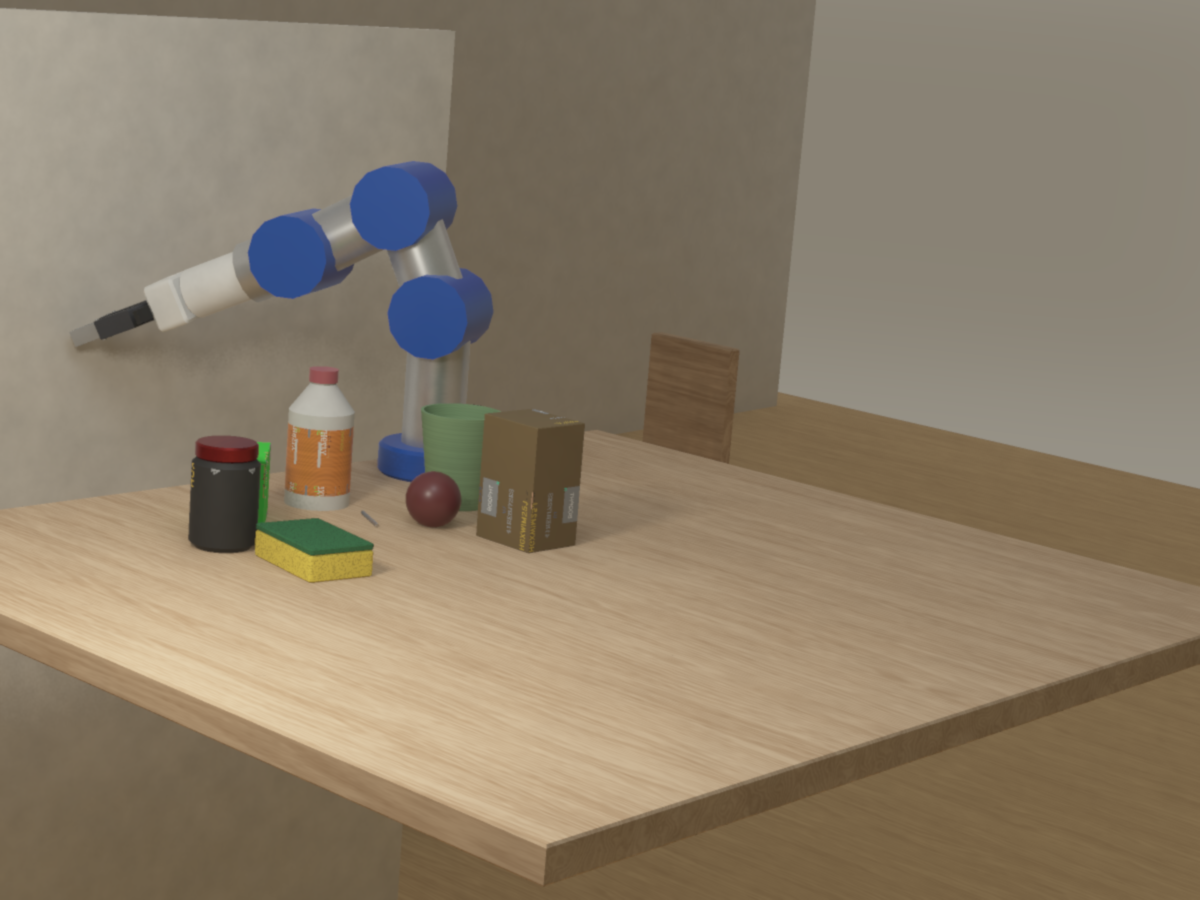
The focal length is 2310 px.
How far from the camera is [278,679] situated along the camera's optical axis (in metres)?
1.815

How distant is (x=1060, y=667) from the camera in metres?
2.024

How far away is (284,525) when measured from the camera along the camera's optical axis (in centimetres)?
216.6

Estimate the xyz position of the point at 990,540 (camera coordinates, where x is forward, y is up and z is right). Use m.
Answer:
(2.478, -0.097, 0.419)

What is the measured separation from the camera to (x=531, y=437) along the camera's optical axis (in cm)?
224.5

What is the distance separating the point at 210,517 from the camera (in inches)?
85.03

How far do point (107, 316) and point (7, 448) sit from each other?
19.3cm

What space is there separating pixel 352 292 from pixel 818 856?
1.254 m

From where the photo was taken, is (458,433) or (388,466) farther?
(388,466)

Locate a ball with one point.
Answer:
(433, 499)

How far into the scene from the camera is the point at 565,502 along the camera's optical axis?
2.286 m

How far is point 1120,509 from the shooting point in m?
6.332

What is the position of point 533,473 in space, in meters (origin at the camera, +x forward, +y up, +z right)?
(2.248, -0.023, -0.065)

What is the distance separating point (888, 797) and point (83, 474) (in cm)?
172.0

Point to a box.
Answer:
(530, 480)

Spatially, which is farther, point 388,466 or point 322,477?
point 388,466

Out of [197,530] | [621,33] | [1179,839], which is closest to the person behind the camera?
[197,530]

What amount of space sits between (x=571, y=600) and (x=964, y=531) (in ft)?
1.917

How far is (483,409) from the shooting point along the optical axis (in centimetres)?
245.6
